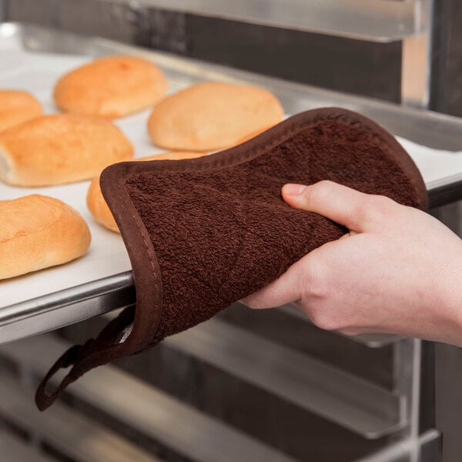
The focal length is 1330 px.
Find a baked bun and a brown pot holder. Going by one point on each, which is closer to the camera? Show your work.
Baked bun: at (212, 116), depth ≈ 95.0 cm
Brown pot holder: at (230, 225), depth ≈ 74.3 cm
Comparison: 74.3 < 95.0
Answer: brown pot holder
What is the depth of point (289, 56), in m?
1.147
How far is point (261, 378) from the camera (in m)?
1.167
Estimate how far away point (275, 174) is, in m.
0.817
